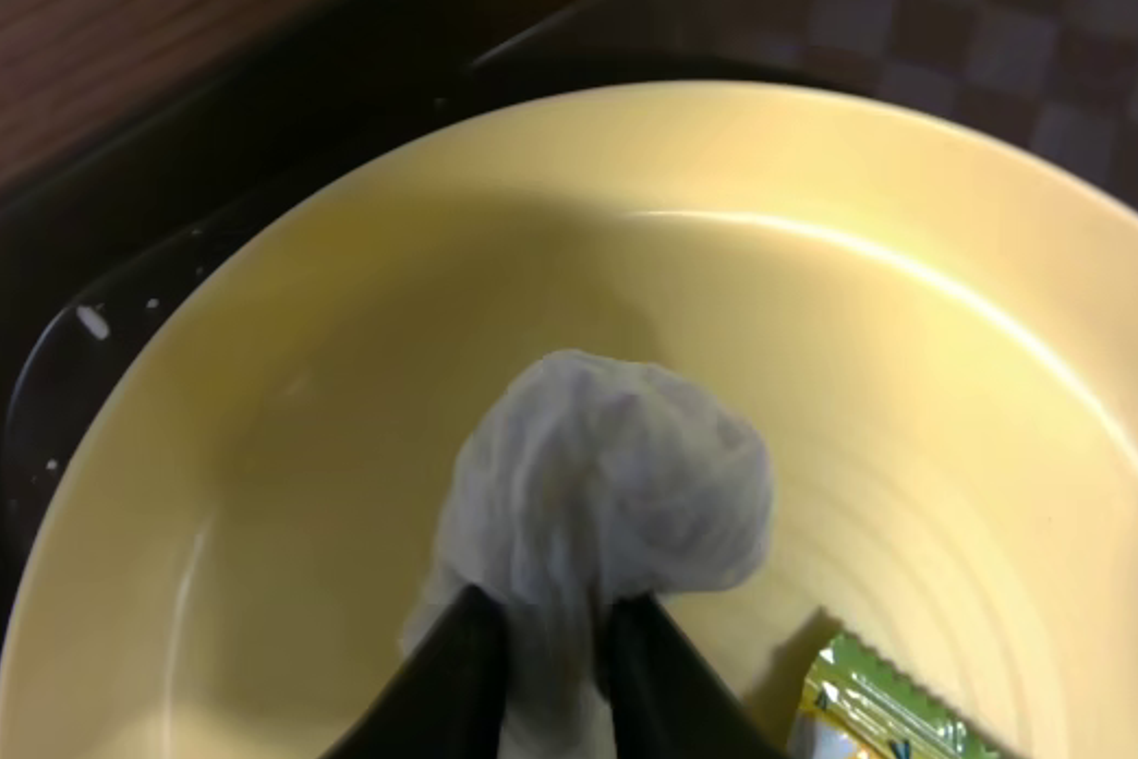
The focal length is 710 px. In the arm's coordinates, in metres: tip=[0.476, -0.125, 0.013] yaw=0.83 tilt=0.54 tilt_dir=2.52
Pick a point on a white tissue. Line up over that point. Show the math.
White tissue: pixel (609, 500)
Spot straight below the gripper: (541, 620)
Gap right in the picture: about 0.009 m
Gap up in the picture: about 0.017 m
Picture right, in the arm's axes = (cos(yaw), sin(yaw)) = (cos(0.83), sin(0.83)) = (0.675, 0.738)
Picture up, in the arm's axes = (-sin(yaw), cos(yaw)) = (-0.738, 0.675)
Move = gap right * picture right + gap up * picture up = 0.009 * (0.675, 0.738) + 0.017 * (-0.738, 0.675) = (-0.006, 0.018) m
New position = tip + move = (0.476, -0.125) + (-0.006, 0.018) = (0.470, -0.107) m
Distance to move = sqrt((-0.006)^2 + 0.018^2) = 0.019 m
Already lined up (within 0.02 m)? 0.019 < 0.02, so yes
